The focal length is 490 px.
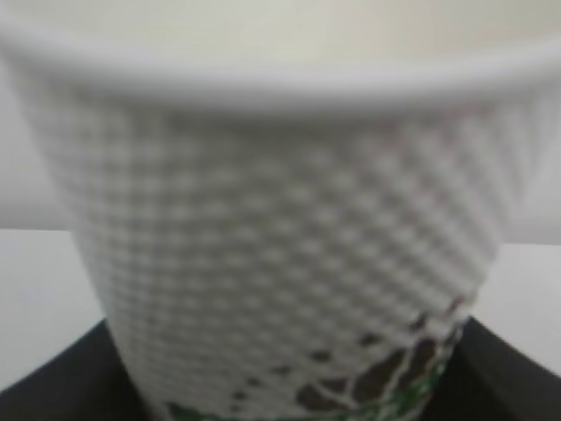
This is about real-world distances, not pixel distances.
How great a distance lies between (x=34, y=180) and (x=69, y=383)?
0.23 m

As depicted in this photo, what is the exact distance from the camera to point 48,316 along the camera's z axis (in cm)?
20.9

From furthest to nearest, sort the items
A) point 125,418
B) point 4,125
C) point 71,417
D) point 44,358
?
1. point 4,125
2. point 44,358
3. point 125,418
4. point 71,417

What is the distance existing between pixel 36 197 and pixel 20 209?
14 mm

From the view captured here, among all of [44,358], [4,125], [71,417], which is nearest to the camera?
[71,417]

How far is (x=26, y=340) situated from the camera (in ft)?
0.65

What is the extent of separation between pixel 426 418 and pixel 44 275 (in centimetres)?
19.0

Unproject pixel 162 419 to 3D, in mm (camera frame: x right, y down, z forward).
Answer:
(-19, 34, 84)

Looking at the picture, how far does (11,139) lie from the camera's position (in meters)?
0.26

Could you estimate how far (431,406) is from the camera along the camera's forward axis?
0.310 feet

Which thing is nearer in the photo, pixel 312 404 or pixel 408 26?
pixel 312 404

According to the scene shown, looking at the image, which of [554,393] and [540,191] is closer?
[554,393]

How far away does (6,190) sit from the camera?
0.28 metres

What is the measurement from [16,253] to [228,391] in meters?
0.21

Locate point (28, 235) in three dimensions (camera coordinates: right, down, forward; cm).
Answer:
(-12.8, 1.2, 25.4)

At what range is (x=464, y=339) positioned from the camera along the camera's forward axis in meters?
0.09

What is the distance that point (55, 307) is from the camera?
0.701ft

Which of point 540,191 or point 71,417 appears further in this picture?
point 540,191

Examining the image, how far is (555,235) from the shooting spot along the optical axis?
0.30 metres

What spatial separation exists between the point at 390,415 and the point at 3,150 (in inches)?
9.87

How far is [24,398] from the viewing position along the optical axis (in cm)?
7.2

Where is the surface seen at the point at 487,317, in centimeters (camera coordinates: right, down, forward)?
(9.0, 4.6, 22.0)

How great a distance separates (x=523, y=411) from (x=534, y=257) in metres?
0.21
